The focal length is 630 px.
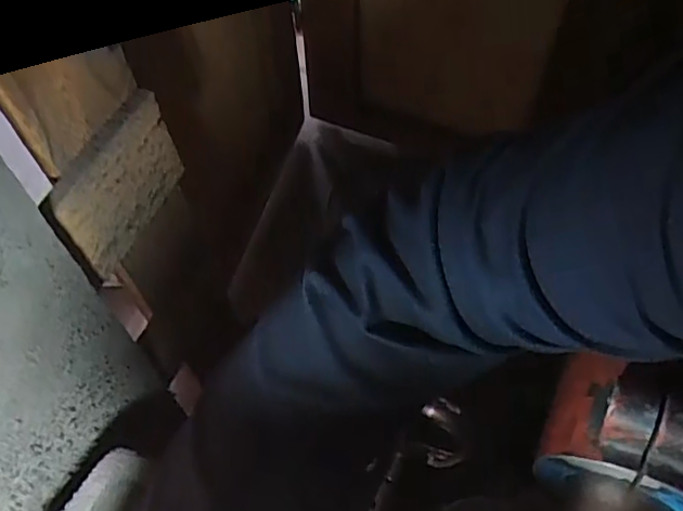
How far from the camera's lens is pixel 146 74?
101.1 cm

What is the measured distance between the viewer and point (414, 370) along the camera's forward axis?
0.317m

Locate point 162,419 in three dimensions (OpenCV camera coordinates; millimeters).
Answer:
(-186, 170, 654)

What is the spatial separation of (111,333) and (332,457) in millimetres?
249

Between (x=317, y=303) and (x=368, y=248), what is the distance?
3.9cm

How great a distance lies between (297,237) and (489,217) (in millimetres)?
729

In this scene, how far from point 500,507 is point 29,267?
34.7 centimetres

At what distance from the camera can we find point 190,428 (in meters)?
0.323

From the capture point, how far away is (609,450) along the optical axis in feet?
0.850

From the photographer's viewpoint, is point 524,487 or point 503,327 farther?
point 524,487

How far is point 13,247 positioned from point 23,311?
52 millimetres

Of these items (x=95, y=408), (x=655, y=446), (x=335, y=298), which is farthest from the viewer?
(x=95, y=408)

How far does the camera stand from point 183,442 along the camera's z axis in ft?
1.063

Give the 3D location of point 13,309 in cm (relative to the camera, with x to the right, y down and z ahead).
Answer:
(-21.5, 3.5, 41.4)

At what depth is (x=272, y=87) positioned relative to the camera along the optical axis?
1.022 metres

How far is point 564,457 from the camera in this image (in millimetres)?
273

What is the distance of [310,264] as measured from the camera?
1017 mm

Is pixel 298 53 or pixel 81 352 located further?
pixel 298 53

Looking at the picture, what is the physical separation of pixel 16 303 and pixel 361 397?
24.5 centimetres

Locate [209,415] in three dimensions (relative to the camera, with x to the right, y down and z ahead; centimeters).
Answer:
(-6.8, 8.2, 32.5)

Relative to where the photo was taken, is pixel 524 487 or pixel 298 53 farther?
pixel 298 53

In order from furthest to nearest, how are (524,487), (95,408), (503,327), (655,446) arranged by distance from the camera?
(95,408) → (524,487) → (503,327) → (655,446)

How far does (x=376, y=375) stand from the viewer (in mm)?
316
